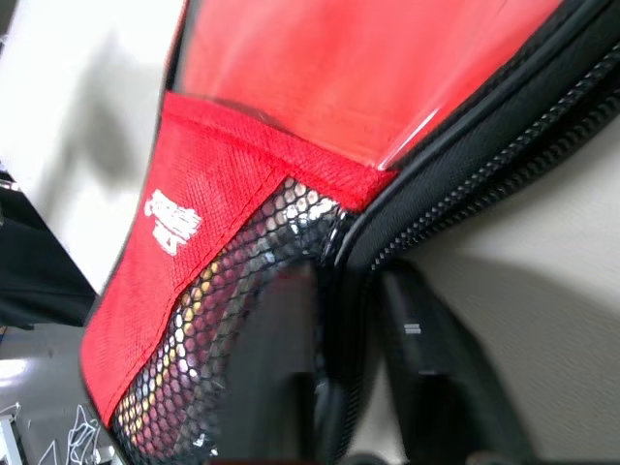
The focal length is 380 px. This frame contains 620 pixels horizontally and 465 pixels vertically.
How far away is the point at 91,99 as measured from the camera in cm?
27.1

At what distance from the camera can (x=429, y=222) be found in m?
0.075

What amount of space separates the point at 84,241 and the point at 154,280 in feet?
0.481

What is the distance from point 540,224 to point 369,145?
0.041 m

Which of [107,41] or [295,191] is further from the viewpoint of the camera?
[107,41]

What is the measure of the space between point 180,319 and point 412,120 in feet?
0.274

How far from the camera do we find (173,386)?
0.113 m

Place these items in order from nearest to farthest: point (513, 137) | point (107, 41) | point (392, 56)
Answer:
point (513, 137) < point (392, 56) < point (107, 41)

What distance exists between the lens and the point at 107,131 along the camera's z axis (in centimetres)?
24.6

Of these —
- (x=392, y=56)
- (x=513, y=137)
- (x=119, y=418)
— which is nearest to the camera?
(x=513, y=137)

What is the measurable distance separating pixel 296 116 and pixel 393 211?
41 millimetres

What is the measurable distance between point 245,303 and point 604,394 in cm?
8.0

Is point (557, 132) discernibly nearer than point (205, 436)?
Yes

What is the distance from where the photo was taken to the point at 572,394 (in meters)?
0.078

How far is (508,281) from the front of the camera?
0.086m

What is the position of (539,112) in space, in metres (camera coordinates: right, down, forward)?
(0.040, -0.020, 0.065)

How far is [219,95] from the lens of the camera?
12.6cm

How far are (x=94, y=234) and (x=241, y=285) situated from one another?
17.5 centimetres

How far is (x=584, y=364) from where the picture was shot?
0.252 ft

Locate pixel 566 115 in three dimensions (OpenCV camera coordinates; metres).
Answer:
(0.045, -0.020, 0.065)

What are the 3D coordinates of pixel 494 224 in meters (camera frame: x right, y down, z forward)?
(0.044, -0.002, 0.088)

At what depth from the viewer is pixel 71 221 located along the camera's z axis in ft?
0.847

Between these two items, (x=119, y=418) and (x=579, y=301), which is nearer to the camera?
(x=579, y=301)
